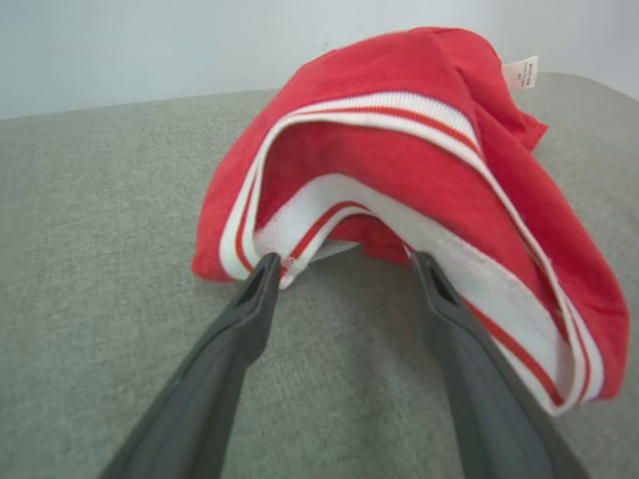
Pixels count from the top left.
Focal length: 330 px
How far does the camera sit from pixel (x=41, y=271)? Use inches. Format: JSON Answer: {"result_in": 5.0}
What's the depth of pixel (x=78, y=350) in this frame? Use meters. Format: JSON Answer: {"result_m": 0.109}
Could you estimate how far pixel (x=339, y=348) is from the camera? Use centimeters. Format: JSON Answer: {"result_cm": 12.0}
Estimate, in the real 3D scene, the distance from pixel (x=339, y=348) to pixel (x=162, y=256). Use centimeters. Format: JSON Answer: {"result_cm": 8.4}
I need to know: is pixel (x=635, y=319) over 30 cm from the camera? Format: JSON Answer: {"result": false}
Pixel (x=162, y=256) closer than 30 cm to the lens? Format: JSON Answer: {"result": true}
